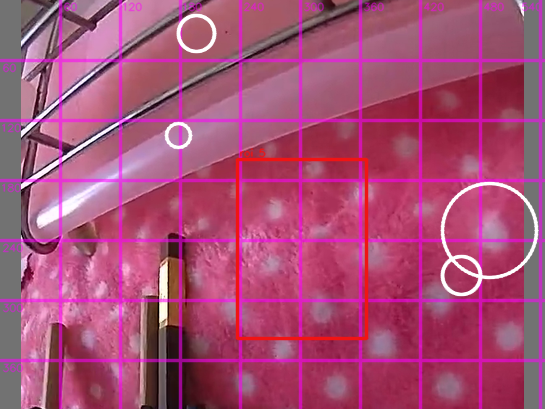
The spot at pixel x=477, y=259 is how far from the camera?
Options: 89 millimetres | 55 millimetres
89 millimetres
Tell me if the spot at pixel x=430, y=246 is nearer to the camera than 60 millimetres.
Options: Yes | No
No
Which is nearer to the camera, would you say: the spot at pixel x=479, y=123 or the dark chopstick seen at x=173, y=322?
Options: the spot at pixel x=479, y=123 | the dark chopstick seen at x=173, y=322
the spot at pixel x=479, y=123
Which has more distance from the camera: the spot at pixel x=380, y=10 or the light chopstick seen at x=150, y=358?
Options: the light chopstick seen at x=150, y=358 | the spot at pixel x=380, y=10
the light chopstick seen at x=150, y=358
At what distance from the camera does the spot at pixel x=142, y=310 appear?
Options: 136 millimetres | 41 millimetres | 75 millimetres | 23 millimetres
136 millimetres
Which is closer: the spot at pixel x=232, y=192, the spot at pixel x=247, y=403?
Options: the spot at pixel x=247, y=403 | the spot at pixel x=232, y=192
the spot at pixel x=247, y=403
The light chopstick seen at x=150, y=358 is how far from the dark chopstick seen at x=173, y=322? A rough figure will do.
14 millimetres
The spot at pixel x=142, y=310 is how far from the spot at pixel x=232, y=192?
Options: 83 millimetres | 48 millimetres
48 millimetres
